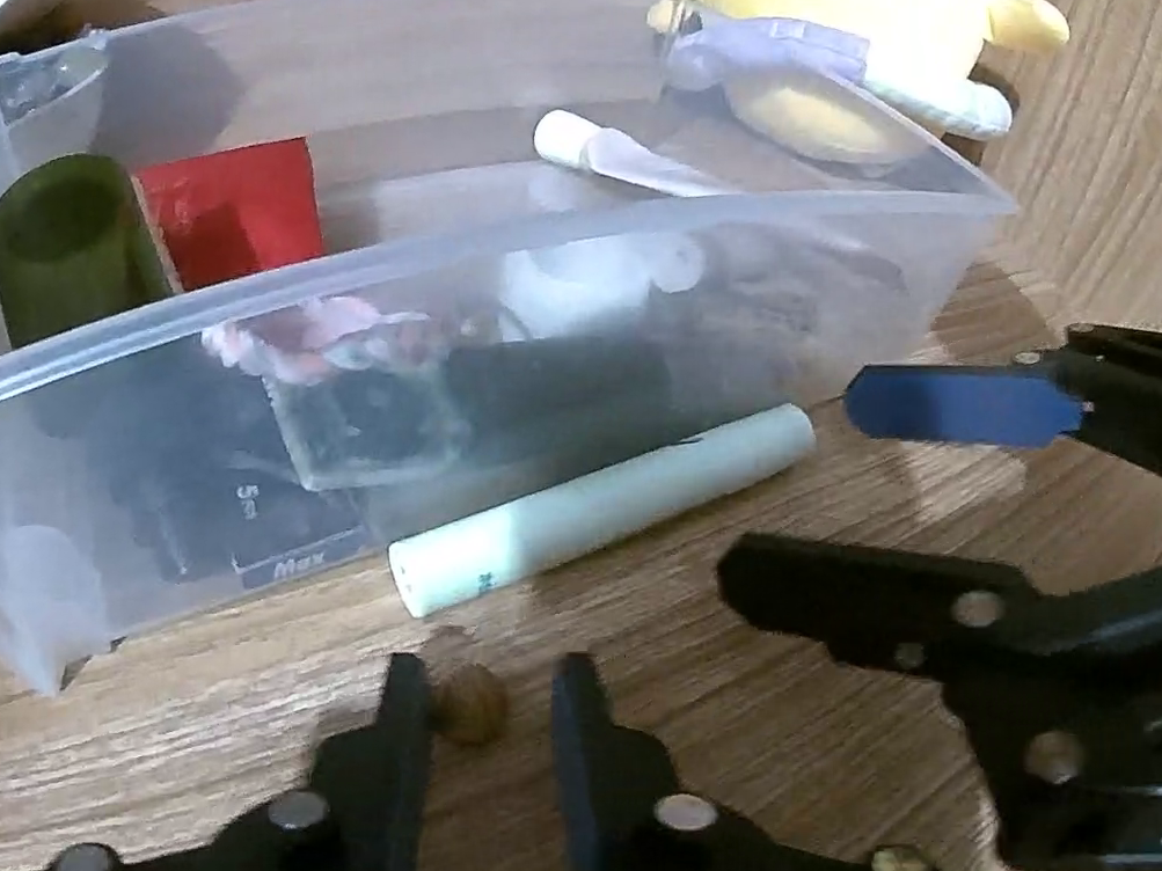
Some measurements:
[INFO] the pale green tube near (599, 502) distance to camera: 14.4 cm
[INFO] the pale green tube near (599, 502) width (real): 1.5 cm
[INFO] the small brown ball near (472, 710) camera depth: 12.7 cm
